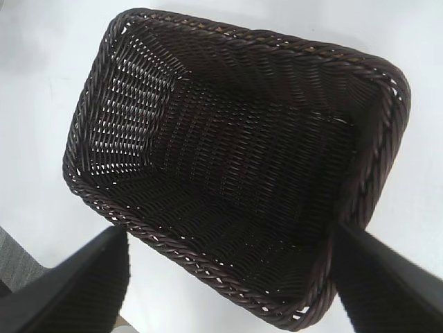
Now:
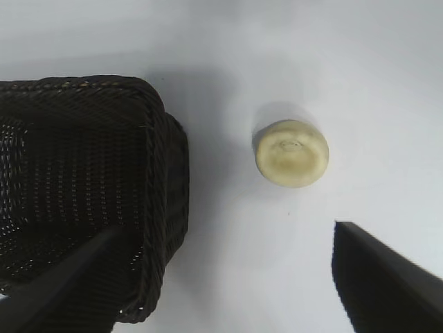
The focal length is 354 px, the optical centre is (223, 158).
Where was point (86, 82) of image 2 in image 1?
[312, 48]
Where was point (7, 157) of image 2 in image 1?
[157, 96]
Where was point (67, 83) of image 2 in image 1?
[288, 43]
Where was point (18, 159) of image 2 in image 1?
[164, 102]
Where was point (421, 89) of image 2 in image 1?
out of view
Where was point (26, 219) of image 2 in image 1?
[151, 163]
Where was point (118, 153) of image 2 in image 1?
[275, 132]
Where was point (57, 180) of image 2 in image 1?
[199, 137]
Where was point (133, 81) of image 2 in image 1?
[381, 63]
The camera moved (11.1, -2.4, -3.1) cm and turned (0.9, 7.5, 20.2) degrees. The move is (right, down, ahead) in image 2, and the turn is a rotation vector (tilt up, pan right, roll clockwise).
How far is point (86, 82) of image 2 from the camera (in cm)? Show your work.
Same point in image 1: (312, 48)
Lens distortion: small
With the camera's turn undone = (312, 48) rotated by (-0.9, -7.5, -20.2) degrees = (224, 40)
Disparity in x = 224 - 86 = 138 px
Pixels from centre = 224 - 223 = 1 px
Depth = (focal length * move right - pixels from centre * move ahead) / disparity = (354 * 11.1 - 1 * (-3.1)) / 138 = (3929.4 - (-3.1)) / 138 = 3932.5 / 138 = 28.5 cm
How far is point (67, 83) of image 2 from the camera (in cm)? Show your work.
Same point in image 1: (288, 43)
Lens distortion: small
With the camera's turn undone = (288, 43) rotated by (-0.9, -7.5, -20.2) degrees = (200, 43)
Disparity in x = 200 - 67 = 133 px
Pixels from centre = 200 - 223 = -23 px
Depth = (focal length * move right - pixels from centre * move ahead) / disparity = (354 * 11.1 - (-23) * (-3.1)) / 133 = (3929.4 - 71.3) / 133 = 3858.1 / 133 = 29.0 cm
